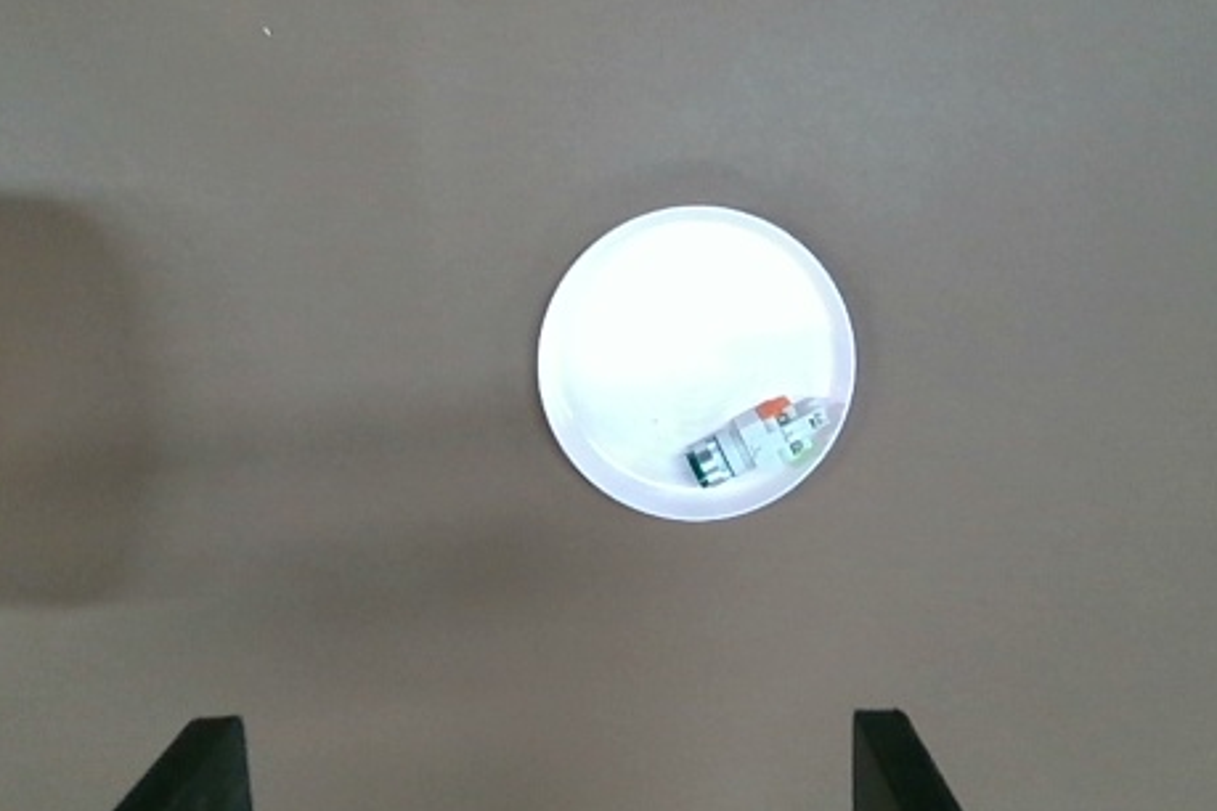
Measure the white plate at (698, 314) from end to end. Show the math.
True span ≈ 18.5 cm
Edge pixels: (539, 364), (855, 364)
Apparent span = 855 - 539 = 316 px
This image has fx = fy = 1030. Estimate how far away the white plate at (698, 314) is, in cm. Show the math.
Distance from the camera = focal length · true span / apparent span = 1030 · 18.5 / 316 = 60.3 cm
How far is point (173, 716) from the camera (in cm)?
65.0
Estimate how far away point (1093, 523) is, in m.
0.623
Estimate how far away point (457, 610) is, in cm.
63.8
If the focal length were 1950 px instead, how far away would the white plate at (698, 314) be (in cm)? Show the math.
Distance from the camera = focal length · true span / apparent span = 1950 · 18.5 / 316 = 114.2 cm
